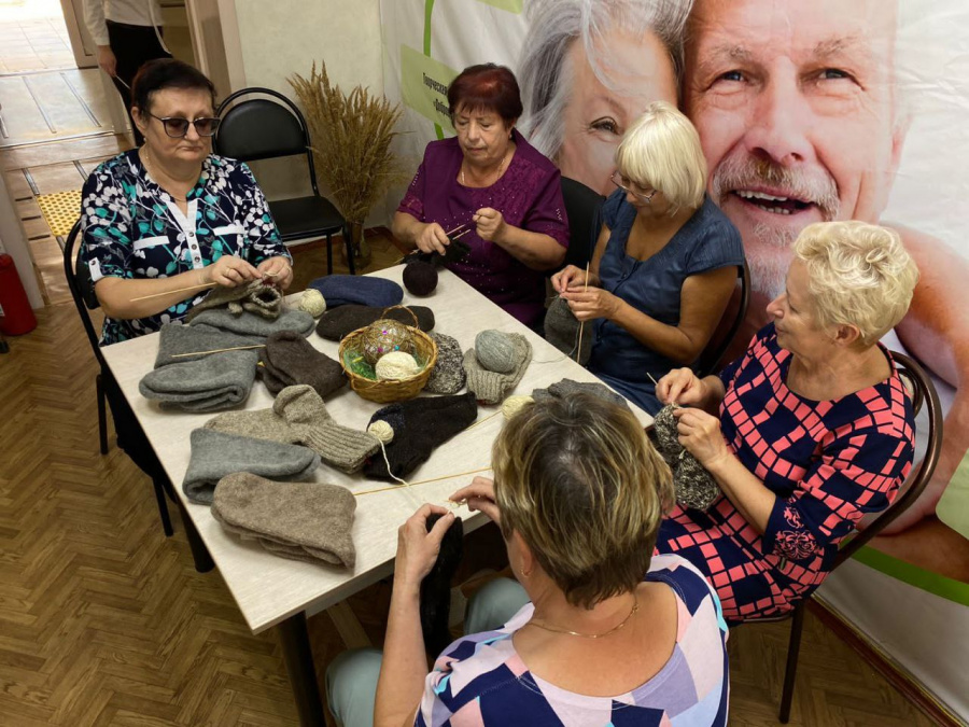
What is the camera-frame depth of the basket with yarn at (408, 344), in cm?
167.8
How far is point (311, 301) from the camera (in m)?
1.96
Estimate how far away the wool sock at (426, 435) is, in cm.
157.1
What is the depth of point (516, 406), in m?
1.62
